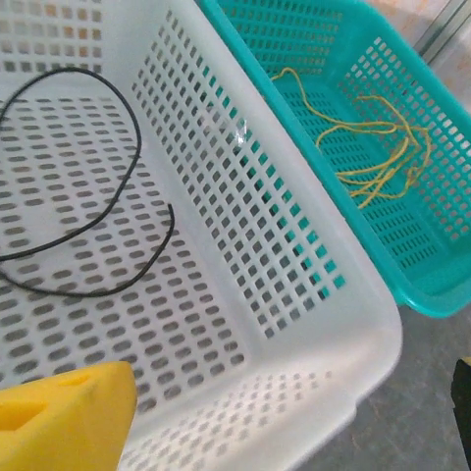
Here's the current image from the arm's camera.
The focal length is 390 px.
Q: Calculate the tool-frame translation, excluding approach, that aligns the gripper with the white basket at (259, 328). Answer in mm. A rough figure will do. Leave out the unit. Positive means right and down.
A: [-22, 102]
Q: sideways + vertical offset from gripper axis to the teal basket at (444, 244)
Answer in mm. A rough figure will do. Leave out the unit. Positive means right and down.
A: [174, 128]
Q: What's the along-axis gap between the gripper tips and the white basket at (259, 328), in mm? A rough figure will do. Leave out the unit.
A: 144
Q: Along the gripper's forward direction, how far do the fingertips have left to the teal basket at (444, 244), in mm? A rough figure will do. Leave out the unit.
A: 324
